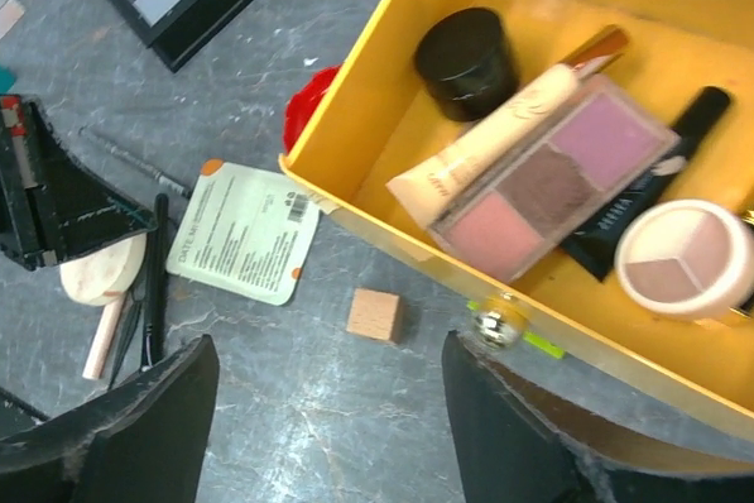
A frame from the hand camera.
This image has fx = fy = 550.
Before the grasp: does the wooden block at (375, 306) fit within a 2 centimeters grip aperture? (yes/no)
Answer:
no
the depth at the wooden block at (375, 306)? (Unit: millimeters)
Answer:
It's roughly 352 millimeters from the lens.
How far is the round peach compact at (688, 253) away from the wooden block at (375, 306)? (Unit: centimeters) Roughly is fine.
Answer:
Around 18 centimeters, point to point.
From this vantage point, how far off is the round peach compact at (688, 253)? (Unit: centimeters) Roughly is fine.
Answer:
Looks like 22 centimeters.
